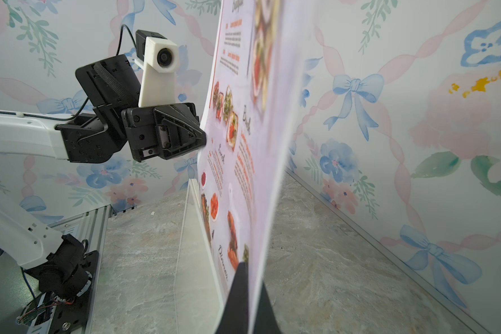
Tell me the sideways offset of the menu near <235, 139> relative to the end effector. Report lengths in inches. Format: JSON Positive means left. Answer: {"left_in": 0.6}
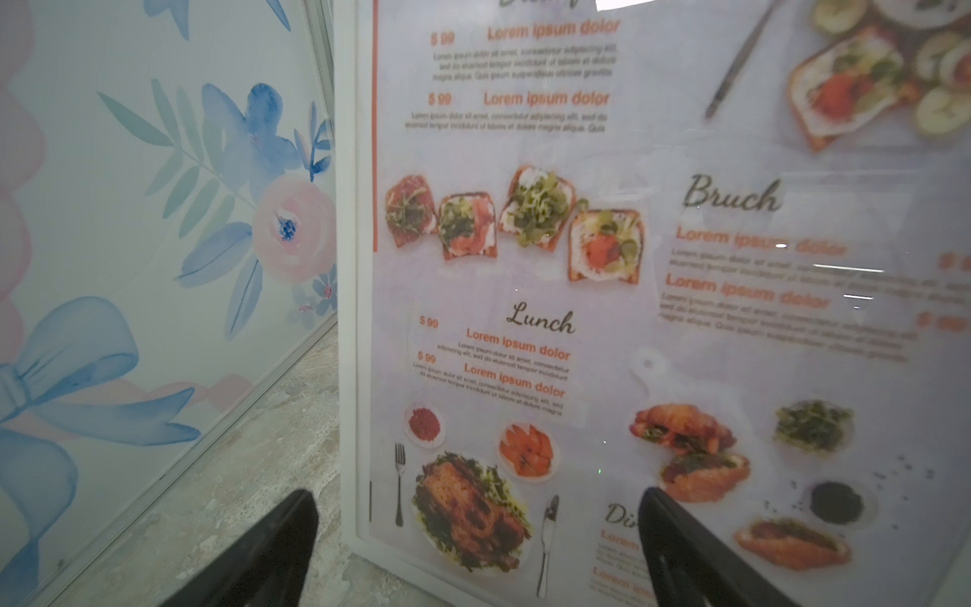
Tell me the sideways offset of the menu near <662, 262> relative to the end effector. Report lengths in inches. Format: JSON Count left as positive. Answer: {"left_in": -2.2}
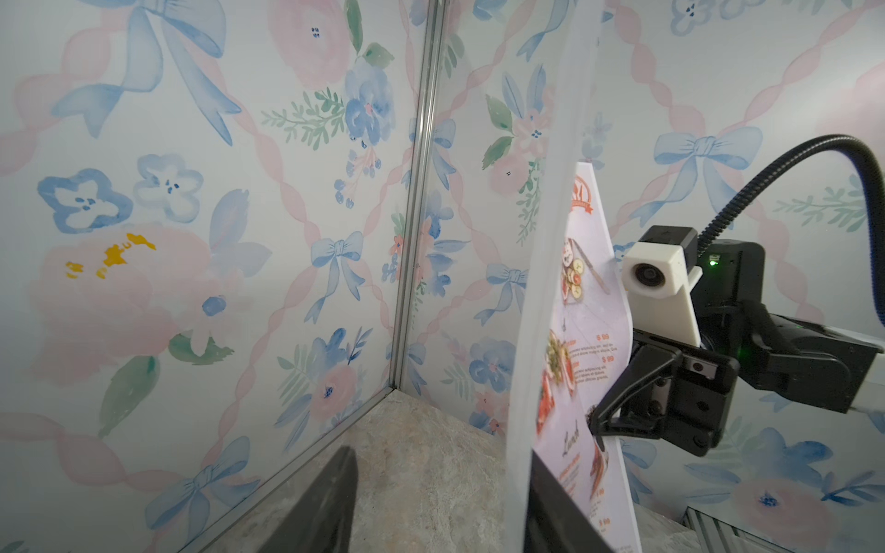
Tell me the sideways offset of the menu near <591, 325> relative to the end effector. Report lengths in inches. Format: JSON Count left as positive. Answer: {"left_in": -3.9}
